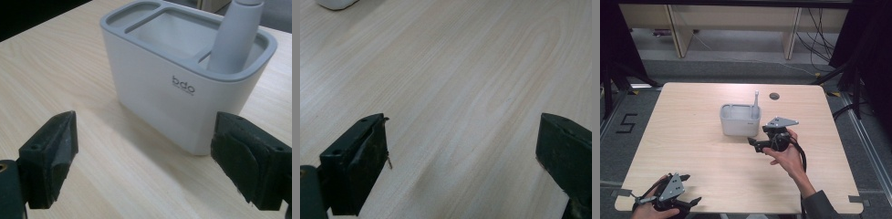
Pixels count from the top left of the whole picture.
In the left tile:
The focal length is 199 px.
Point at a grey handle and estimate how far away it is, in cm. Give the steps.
Pixel: (234, 36)
Edges: (219, 29), (253, 41)
Span in the image = √((253 - 219)² + (41 - 29)²) = 36 px
Physical span ≈ 2.2 cm
Distance = focal length · physical span / span in the image = 199 · 2.2 / 36 = 12.2 cm
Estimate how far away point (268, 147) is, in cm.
6.6
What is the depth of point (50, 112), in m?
0.280
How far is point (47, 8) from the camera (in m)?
0.745
